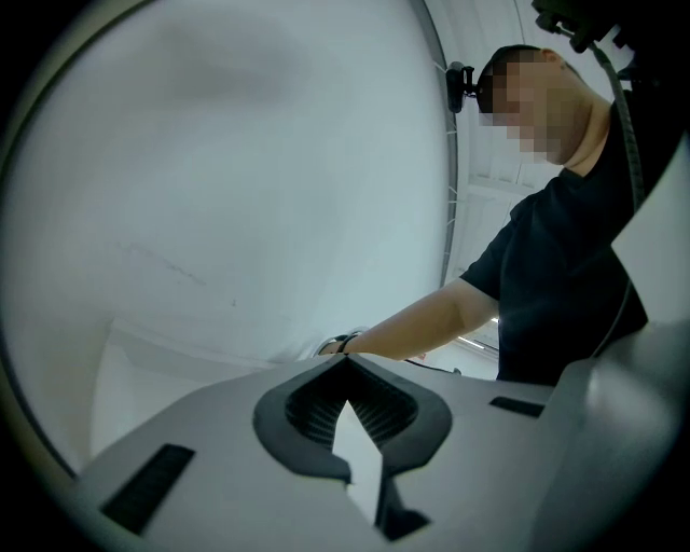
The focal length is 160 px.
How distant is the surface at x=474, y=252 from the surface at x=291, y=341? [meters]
2.991
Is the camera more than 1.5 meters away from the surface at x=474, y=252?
Yes.
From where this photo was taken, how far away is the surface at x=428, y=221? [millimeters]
1171
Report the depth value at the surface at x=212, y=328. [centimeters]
25.4
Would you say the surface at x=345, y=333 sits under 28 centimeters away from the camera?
No.
